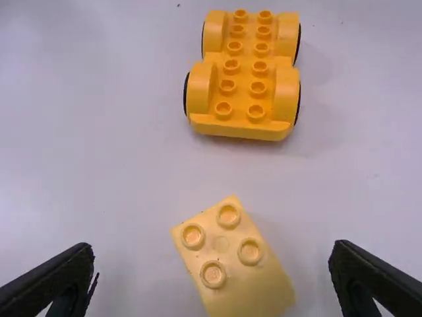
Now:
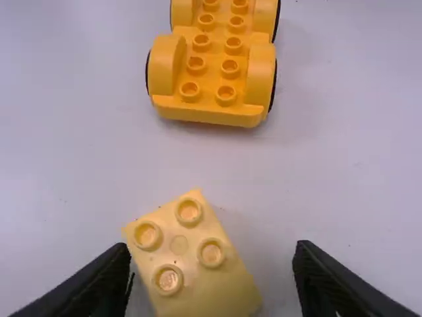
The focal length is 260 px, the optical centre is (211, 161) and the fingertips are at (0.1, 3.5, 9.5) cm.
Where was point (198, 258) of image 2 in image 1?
[238, 256]
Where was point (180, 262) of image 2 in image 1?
[222, 259]
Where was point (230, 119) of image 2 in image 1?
[260, 134]
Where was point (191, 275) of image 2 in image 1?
[233, 270]
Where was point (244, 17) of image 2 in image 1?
[268, 43]
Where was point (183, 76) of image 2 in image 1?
[217, 97]
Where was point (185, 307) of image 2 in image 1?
[229, 299]
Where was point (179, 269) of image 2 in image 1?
[222, 265]
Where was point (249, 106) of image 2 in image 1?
[277, 122]
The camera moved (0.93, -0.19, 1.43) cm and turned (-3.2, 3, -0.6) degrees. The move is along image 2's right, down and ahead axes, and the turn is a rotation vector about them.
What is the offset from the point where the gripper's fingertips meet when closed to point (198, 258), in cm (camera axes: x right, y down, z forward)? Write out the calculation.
In image 1: (238, 256)
Lens distortion: small
Without the rotation = (238, 256) rotated by (3.2, -3, 0.6) degrees = (223, 240)
Disparity in x = 223 - 198 = 25 px
Pixels from centre = 223 - 211 = 12 px
Depth = (focal length * move right - pixels from centre * move ahead) / disparity = (260 * 0.93 - 12 * 1.43) / 25 = (241.8 - 17.16) / 25 = 224.64 / 25 = 9.0 cm
Right of the camera = (x - centre x) * depth / focal length = (198 - 211) * 9.0 / 260 = -0.5 cm
Down from the camera = (y - centre y) * depth / focal length = (258 - 161) * 9.0 / 260 = 3.4 cm
From the fingertips = (right, down, depth) - fingertips = (-0.5, 3.4, 9.0) - (0.1, 3.5, 9.5) = (-0.6, -0.1, -0.5) cm
Is that point where the fingertips would close? yes
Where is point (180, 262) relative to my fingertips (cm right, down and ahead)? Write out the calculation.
In image 1: (222, 259)
Lens distortion: small
Without the rotation = (222, 259) rotated by (3.2, -3, 0.6) degrees = (207, 243)
Disparity in x = 207 - 180 = 27 px
Pixels from centre = 207 - 211 = -4 px
Depth = (focal length * move right - pixels from centre * move ahead) / disparity = (260 * 0.93 - (-4) * 1.43) / 27 = (241.8 - (-5.72)) / 27 = 247.52 / 27 = 9.2 cm
Right of the camera = (x - centre x) * depth / focal length = (180 - 211) * 9.2 / 260 = -1.1 cm
Down from the camera = (y - centre y) * depth / focal length = (262 - 161) * 9.2 / 260 = 3.6 cm
From the fingertips = (right, down, depth) - fingertips = (-1.1, 3.6, 9.2) - (0.1, 3.5, 9.5) = (-1.2, 0.1, -0.3) cm
Is that point where the fingertips would close? yes
